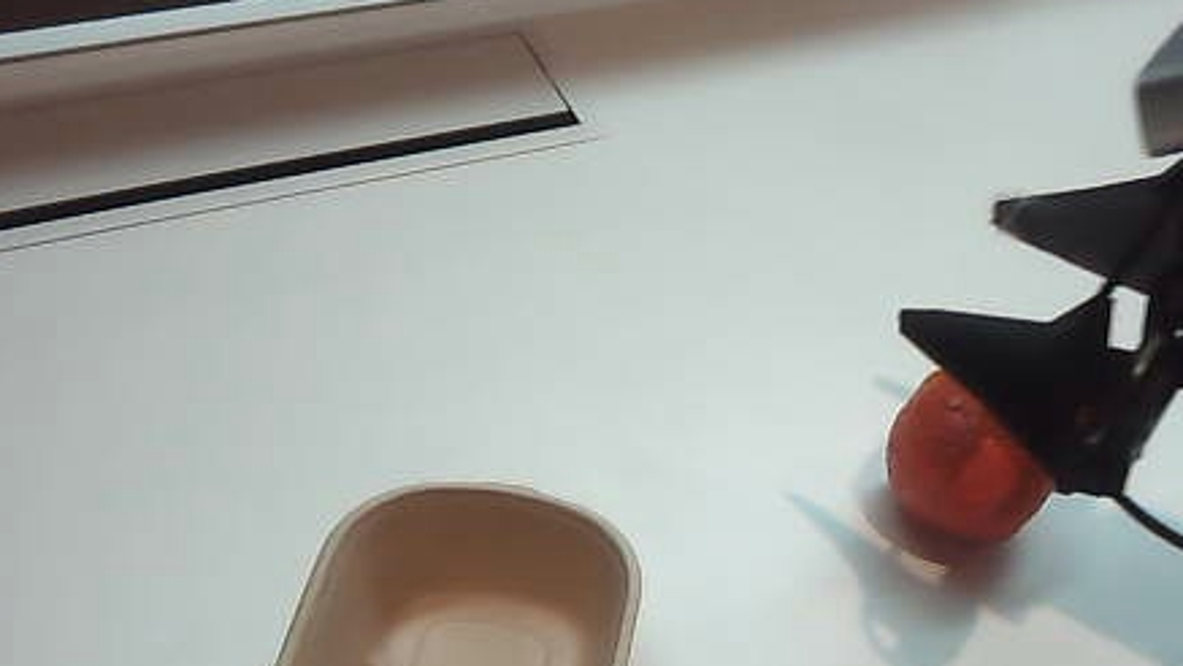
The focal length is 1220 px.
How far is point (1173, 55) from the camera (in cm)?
35.4
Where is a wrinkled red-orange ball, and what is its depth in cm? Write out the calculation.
Position in the image: (962, 477)
Edge pixels: (899, 412), (1016, 528)
Size in pixels = sqrt((1016 - 899)**2 + (528 - 412)**2) = 165 px
Real size ~ 6.8 cm
Distance from the camera = focal length * real size / size in pixels = 1220 * 6.8 / 165 = 50.3 cm
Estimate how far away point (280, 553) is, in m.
0.50
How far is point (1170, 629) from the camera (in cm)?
52.6
